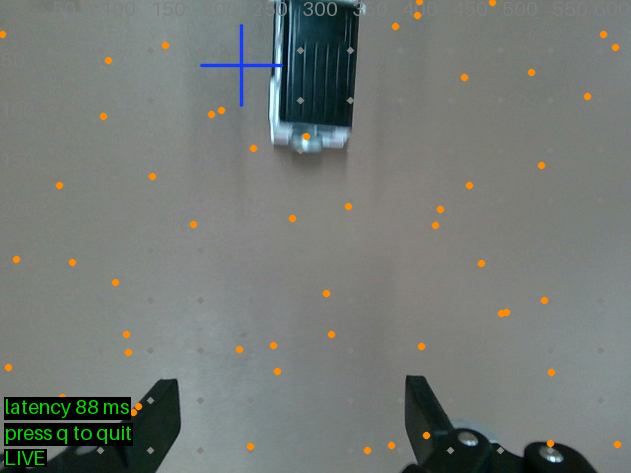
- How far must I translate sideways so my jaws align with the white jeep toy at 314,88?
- 8 mm right.
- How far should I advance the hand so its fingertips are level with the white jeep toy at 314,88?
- Approximately 69 mm.
